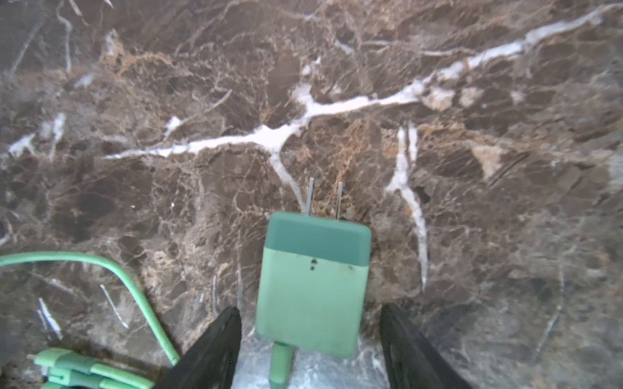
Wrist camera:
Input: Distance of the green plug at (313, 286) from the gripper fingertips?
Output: 0.9 inches
